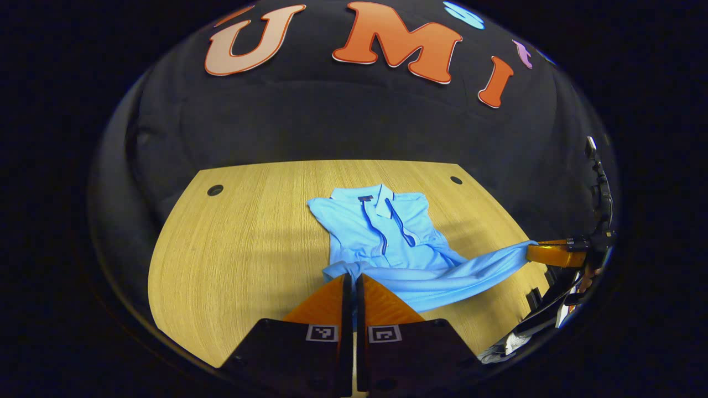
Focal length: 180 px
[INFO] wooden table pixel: column 243, row 243
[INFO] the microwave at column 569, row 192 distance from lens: Microwave not found.
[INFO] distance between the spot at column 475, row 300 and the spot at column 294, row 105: 27.5 in.
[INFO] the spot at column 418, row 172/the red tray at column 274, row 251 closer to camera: Can't see any red tray.
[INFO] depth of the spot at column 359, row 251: 12.4 in.
